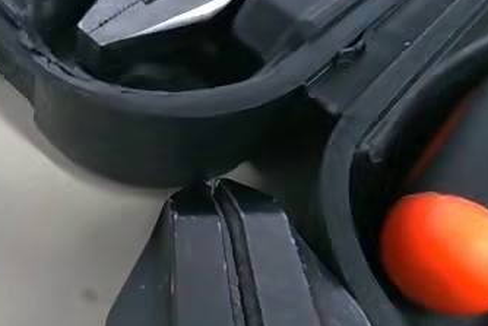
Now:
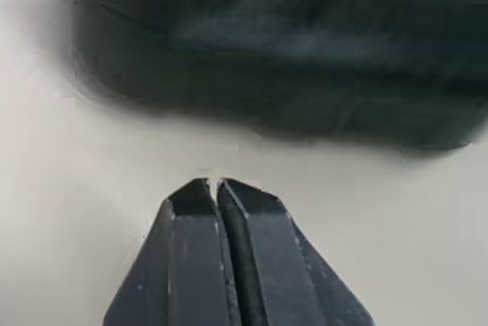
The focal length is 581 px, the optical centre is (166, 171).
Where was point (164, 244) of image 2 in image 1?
on the gripper
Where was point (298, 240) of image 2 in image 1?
on the gripper
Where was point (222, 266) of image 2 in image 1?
on the gripper
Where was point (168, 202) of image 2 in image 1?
on the gripper
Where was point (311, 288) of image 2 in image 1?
on the gripper
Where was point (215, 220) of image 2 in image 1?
on the gripper
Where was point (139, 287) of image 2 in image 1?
on the gripper
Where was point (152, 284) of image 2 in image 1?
on the gripper
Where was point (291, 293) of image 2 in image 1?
on the gripper
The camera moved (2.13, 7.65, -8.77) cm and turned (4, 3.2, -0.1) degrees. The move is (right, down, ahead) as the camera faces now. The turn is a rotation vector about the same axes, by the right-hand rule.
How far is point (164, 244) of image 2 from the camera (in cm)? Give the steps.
Same point in image 1: it moves with the camera, so can't triangulate
Depth ≈ 7.4 cm
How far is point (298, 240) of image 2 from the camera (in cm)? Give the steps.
Same point in image 1: it moves with the camera, so can't triangulate
Depth ≈ 7.3 cm
